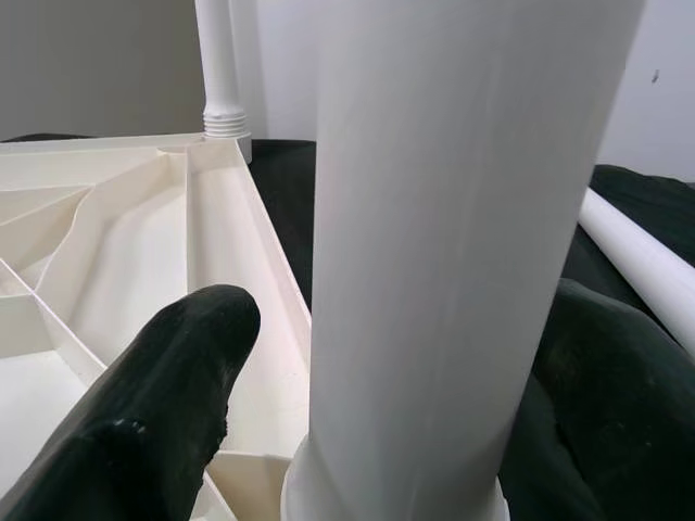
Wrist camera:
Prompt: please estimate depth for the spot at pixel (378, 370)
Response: 63 mm

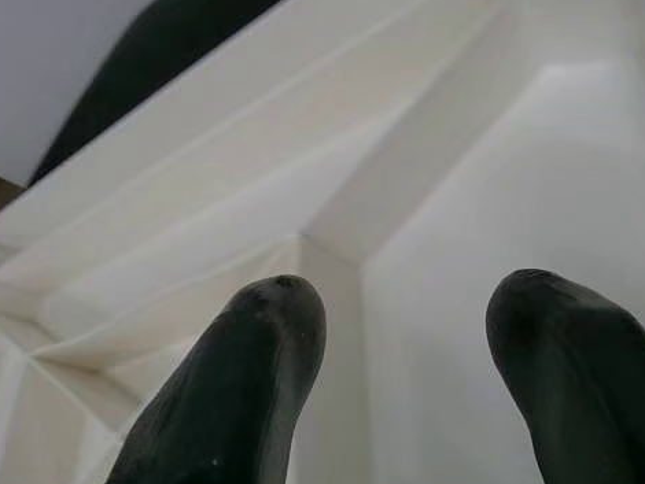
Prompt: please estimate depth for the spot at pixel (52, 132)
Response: 470 mm

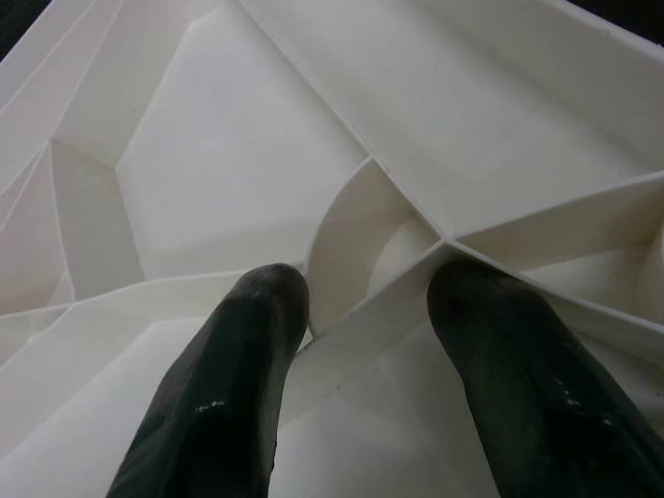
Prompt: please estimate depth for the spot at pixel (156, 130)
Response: 230 mm

